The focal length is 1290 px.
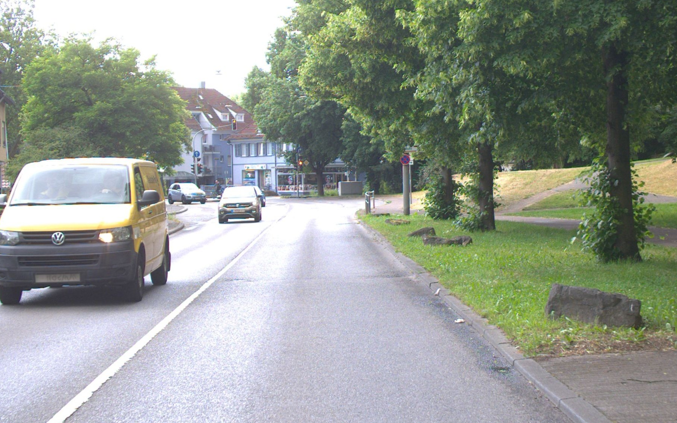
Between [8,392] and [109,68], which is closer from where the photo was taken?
[8,392]

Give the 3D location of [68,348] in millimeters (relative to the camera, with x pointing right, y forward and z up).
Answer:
(-2565, 12227, -1300)

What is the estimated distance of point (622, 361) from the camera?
10628mm

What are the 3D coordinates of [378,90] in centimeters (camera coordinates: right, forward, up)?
(99, 3222, 301)

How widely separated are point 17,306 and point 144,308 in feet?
6.13

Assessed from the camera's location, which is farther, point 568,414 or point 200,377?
point 200,377

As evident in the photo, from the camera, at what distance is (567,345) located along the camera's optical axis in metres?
11.2

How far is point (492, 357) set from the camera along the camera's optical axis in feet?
37.9

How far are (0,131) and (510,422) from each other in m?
64.1

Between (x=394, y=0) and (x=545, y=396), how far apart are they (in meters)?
10.6

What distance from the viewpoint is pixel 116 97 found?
1931 inches

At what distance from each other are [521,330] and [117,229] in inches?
265

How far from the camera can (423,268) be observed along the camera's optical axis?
72.3ft

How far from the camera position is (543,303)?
13706mm

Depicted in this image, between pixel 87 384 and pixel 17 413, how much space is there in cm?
123

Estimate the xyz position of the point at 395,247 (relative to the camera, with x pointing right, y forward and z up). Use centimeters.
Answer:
(131, 2970, -82)

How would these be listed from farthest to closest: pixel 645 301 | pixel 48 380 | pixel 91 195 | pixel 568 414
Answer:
pixel 91 195 → pixel 645 301 → pixel 48 380 → pixel 568 414

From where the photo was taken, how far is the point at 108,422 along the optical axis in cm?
846

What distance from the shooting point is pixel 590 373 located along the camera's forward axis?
10123 mm

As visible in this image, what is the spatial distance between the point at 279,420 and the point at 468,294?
830 cm

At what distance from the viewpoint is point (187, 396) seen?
31.0ft

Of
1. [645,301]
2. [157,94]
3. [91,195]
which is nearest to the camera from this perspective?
[645,301]

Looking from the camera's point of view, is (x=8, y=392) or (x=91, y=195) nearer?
(x=8, y=392)
